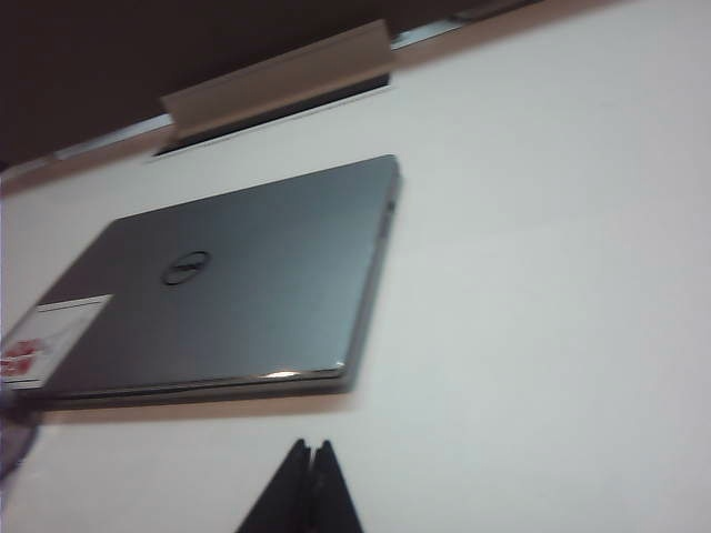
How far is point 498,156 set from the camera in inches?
15.80

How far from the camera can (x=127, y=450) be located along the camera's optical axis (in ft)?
0.975

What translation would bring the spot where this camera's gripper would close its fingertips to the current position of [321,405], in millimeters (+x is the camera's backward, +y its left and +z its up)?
(-174, 13, -38)

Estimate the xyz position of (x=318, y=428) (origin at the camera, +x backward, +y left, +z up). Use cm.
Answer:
(-25.9, 2.2, -8.4)

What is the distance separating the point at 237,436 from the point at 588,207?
0.249 m

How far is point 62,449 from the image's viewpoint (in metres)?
0.319

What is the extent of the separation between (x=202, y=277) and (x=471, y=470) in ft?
0.809

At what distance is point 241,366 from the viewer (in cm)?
28.7

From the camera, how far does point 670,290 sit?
0.813 ft

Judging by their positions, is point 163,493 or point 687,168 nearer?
point 163,493

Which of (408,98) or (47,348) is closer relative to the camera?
(47,348)

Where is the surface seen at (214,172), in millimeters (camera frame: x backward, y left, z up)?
(-604, 175, 110)

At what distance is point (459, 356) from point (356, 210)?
0.152m

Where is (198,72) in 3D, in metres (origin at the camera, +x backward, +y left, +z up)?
(-0.776, 0.250, 0.294)

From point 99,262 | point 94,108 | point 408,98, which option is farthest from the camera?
point 94,108

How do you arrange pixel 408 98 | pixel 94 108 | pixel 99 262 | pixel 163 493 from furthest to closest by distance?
1. pixel 94 108
2. pixel 408 98
3. pixel 99 262
4. pixel 163 493

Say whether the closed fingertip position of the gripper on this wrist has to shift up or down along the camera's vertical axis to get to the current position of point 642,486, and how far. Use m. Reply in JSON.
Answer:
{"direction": "down", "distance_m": 0.044}

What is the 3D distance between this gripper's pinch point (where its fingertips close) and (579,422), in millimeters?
157

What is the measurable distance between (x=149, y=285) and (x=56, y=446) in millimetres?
128

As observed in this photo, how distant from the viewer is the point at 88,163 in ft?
2.808

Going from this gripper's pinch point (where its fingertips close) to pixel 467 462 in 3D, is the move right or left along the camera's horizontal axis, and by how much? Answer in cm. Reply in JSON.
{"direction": "right", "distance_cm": 5.4}

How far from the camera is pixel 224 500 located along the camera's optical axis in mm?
246

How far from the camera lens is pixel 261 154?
59.4 cm

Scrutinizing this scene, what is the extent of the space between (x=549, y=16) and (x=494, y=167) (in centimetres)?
33.2

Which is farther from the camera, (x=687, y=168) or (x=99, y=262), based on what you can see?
(x=99, y=262)

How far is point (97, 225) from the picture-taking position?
607 mm

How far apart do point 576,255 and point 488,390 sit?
0.101 m
